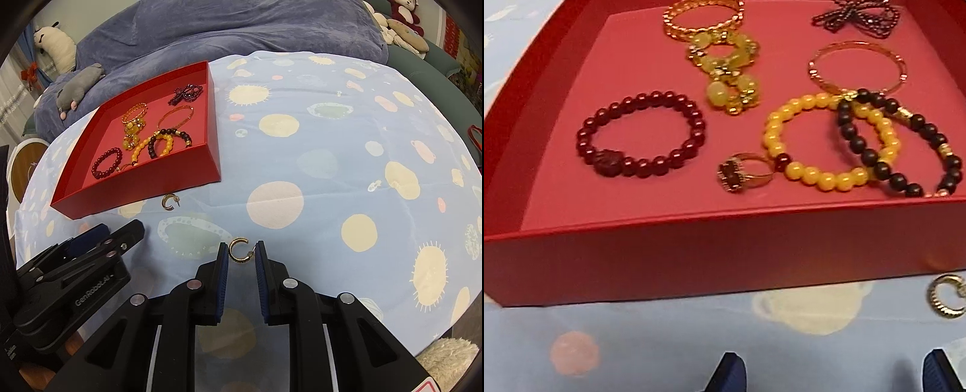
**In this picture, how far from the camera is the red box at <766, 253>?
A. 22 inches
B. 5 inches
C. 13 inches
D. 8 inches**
B

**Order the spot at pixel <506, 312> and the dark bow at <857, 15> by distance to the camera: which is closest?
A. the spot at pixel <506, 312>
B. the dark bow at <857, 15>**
A

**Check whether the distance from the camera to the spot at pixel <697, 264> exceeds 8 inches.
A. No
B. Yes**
A

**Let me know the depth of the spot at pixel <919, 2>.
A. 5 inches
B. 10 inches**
B

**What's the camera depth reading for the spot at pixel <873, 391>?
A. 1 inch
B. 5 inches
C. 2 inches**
B

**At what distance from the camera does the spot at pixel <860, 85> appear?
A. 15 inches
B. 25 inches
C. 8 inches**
C

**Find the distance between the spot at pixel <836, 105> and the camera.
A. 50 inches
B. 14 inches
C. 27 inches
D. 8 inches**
D

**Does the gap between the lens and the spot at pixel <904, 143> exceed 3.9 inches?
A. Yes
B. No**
A

